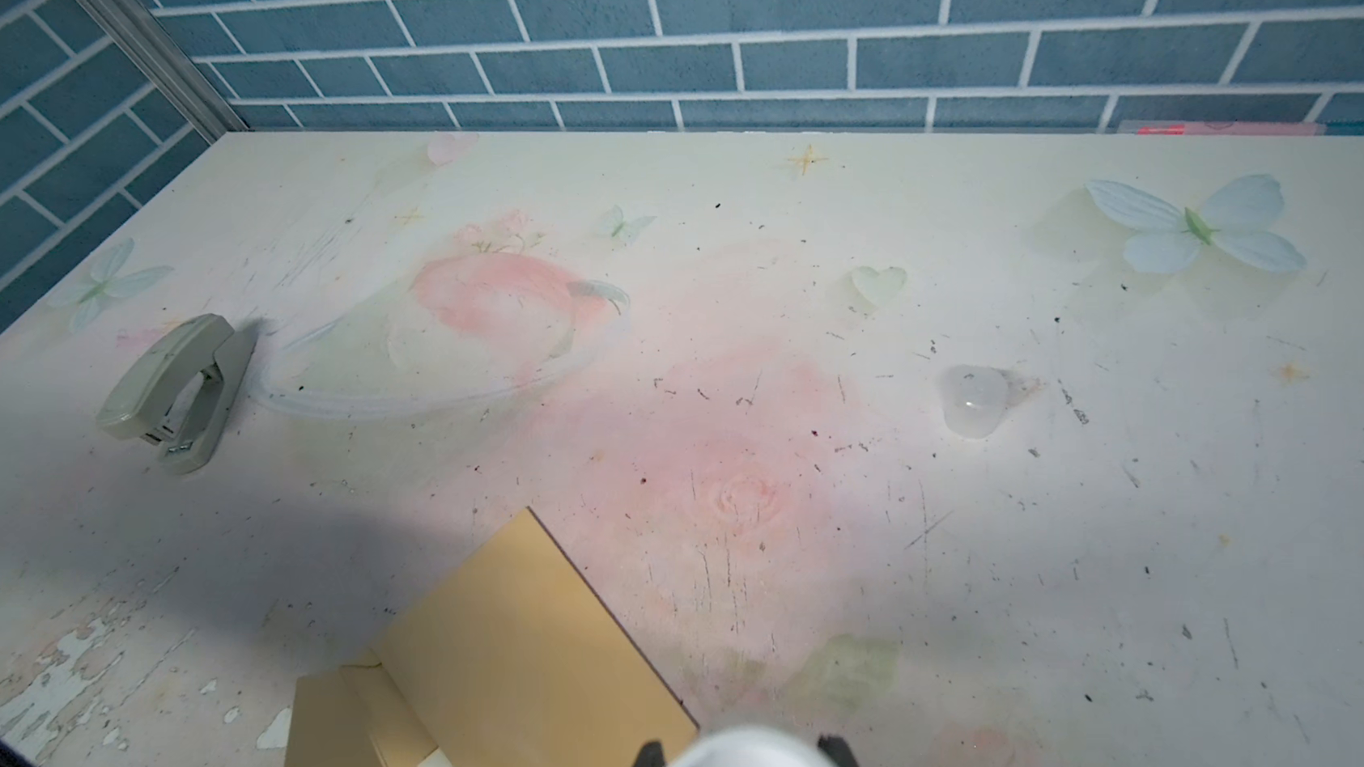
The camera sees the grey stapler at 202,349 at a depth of 0.366 m.
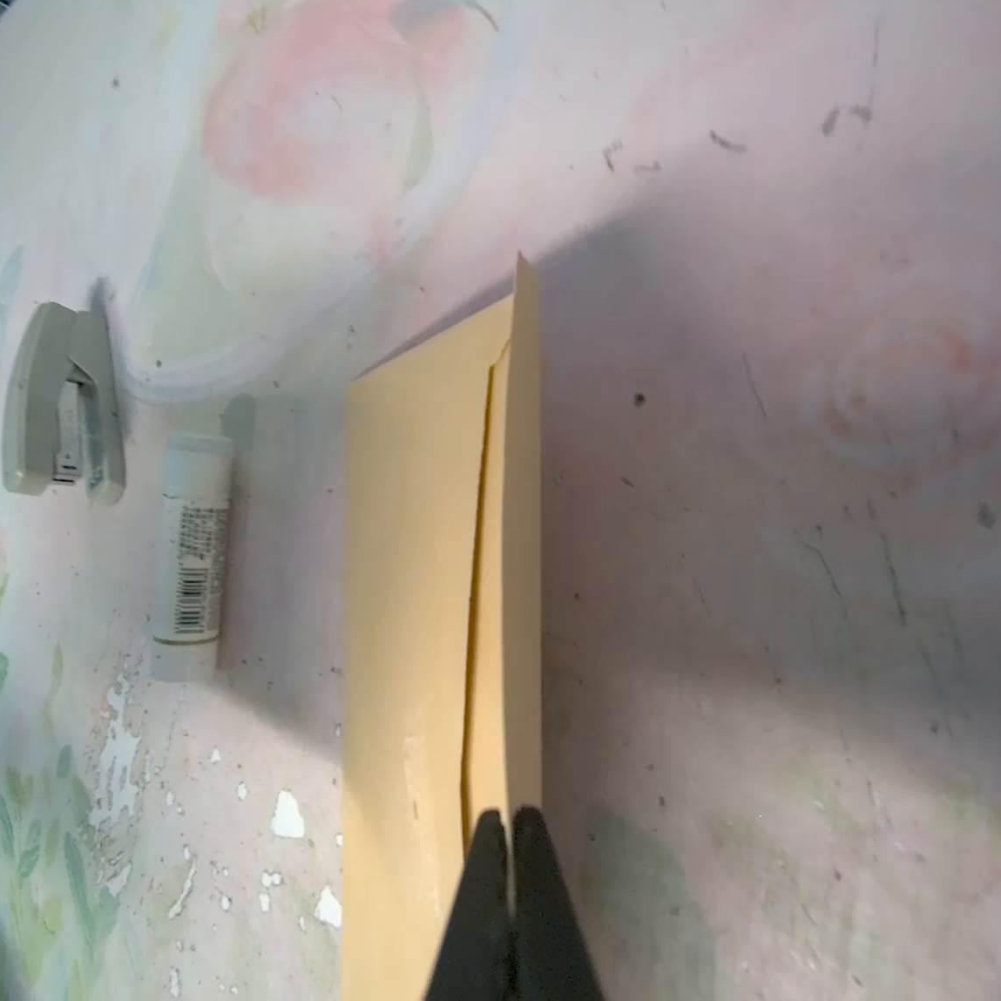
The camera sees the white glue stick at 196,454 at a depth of 0.243 m.
